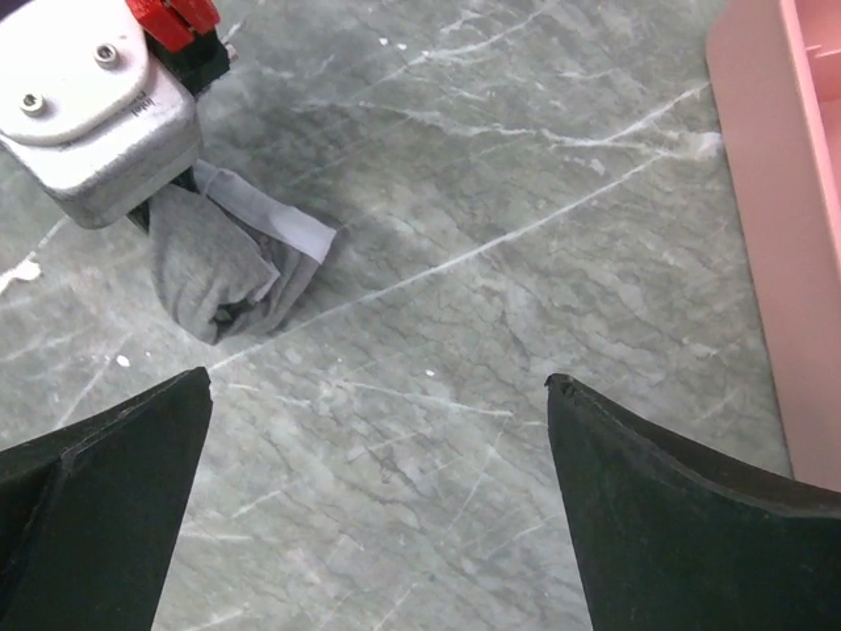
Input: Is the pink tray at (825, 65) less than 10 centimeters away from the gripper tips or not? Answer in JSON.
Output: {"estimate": false}
